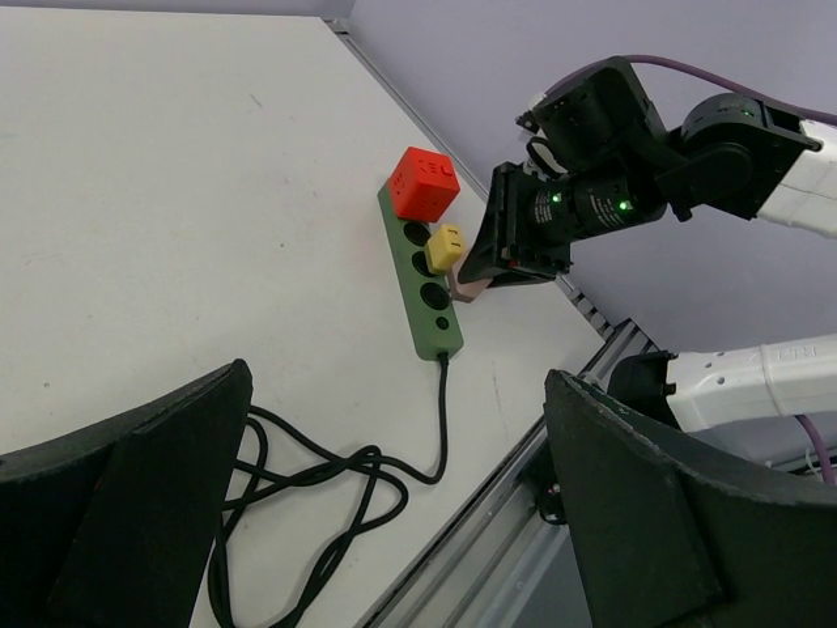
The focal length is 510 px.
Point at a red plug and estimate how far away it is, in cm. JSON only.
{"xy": [425, 183], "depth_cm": 57.0}
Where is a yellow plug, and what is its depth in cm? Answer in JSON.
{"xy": [446, 245], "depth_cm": 55.3}
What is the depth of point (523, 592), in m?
0.467
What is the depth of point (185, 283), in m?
0.467
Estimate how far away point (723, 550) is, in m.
0.062
